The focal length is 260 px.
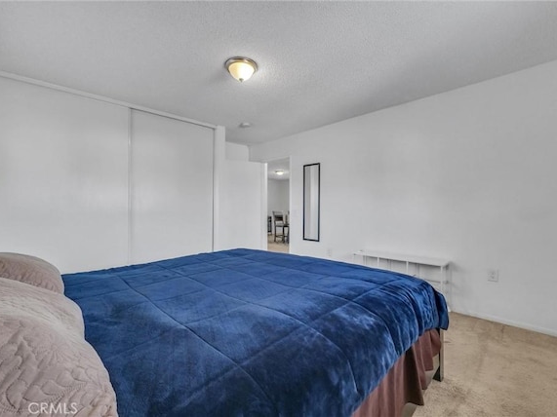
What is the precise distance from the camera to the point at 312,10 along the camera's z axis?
1.76 metres

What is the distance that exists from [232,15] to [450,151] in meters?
2.61

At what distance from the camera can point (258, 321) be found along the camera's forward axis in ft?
3.28

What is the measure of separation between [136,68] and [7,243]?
2.07 m

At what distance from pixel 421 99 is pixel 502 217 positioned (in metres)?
1.60

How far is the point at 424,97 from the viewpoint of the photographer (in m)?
3.13

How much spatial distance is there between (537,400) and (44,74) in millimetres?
4655

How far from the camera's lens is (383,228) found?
11.6 feet

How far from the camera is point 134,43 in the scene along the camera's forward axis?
6.97 feet

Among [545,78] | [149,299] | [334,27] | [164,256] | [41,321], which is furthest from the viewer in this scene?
[164,256]

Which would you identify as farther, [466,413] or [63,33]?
[63,33]

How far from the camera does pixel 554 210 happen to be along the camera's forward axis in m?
2.33

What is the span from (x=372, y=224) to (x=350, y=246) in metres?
0.49

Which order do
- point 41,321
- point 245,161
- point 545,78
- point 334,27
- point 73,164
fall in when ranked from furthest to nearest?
point 245,161 → point 73,164 → point 545,78 → point 334,27 → point 41,321

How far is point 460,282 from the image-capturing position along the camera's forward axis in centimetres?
284

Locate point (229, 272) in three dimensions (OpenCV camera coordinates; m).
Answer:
(-0.32, 0.42, 1.75)

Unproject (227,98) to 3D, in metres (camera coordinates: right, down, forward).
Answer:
(-0.61, -1.33, 3.21)

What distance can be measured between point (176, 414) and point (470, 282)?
3.19 m

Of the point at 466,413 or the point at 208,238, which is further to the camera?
the point at 208,238

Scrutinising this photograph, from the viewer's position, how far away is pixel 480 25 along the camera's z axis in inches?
74.7

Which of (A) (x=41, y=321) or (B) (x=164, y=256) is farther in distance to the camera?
(B) (x=164, y=256)

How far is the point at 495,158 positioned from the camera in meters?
2.65

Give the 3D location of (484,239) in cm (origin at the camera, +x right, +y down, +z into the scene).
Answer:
(215, 32, 271)
